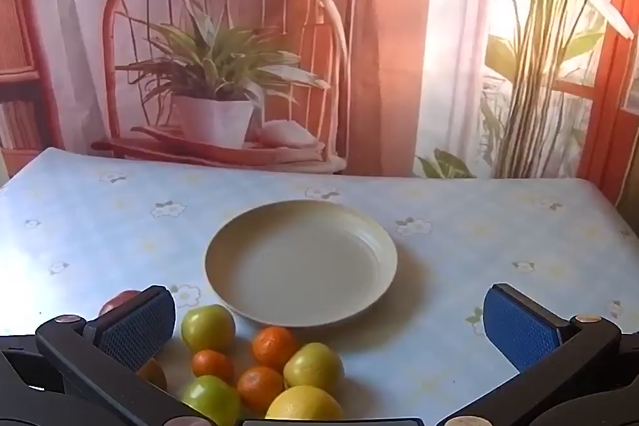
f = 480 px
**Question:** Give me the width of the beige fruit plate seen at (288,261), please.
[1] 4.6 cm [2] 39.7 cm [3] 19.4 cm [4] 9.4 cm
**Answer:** 3

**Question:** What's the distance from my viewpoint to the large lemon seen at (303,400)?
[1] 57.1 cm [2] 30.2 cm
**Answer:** 2

